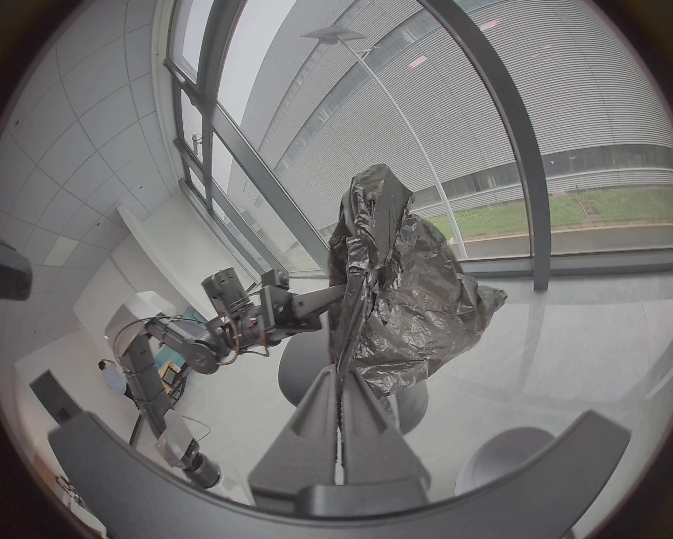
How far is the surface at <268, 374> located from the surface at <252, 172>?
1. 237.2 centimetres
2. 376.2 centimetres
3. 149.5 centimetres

3

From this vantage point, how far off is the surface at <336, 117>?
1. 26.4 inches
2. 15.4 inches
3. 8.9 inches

1

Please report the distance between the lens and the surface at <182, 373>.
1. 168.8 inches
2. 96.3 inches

2

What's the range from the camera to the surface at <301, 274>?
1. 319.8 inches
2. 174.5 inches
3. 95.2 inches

3

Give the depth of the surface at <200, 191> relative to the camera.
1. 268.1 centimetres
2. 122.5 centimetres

1

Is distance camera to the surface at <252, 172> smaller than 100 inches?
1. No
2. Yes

2

